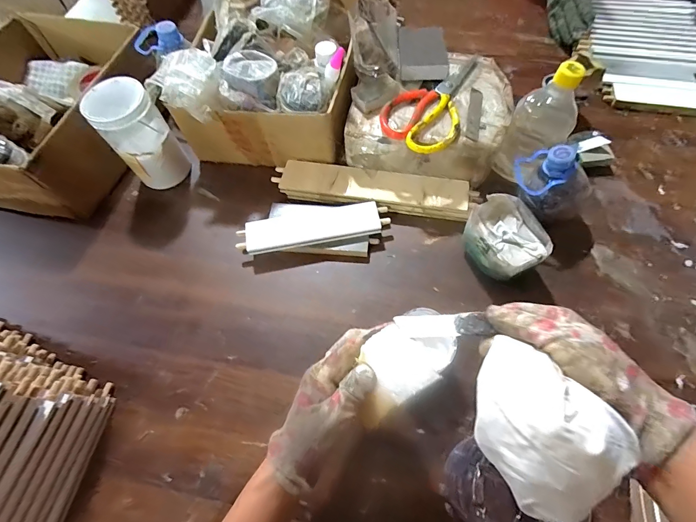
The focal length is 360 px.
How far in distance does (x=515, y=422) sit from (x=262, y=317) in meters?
0.349

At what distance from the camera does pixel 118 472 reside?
419 millimetres

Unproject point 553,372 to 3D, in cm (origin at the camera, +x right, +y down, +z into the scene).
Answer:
(14.5, 7.8, 25.1)

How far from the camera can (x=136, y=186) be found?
59.5cm

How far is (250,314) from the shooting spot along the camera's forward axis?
501mm

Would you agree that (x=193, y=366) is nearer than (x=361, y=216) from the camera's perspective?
Yes

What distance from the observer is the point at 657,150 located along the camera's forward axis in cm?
56.7

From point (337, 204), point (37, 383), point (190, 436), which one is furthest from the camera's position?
point (337, 204)

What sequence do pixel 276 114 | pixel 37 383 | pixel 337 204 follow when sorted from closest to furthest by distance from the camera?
pixel 37 383, pixel 276 114, pixel 337 204

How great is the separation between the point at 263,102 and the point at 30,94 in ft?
1.361

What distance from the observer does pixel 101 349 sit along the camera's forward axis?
1.573 ft

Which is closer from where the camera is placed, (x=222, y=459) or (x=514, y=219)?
(x=222, y=459)

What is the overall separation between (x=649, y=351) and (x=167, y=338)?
2.018 feet

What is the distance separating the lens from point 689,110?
23.14 inches

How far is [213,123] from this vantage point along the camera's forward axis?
1.689ft

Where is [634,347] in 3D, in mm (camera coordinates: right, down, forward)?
(364, 109, 447)

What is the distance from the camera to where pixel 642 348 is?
447 mm

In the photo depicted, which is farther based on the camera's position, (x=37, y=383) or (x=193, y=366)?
(x=193, y=366)

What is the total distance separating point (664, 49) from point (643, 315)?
20.58 inches

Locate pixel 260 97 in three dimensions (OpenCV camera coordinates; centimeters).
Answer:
(-12.0, -22.7, 48.6)

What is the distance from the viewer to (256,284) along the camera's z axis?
0.516m

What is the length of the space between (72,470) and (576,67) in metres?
0.738

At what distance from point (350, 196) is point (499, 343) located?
0.321m
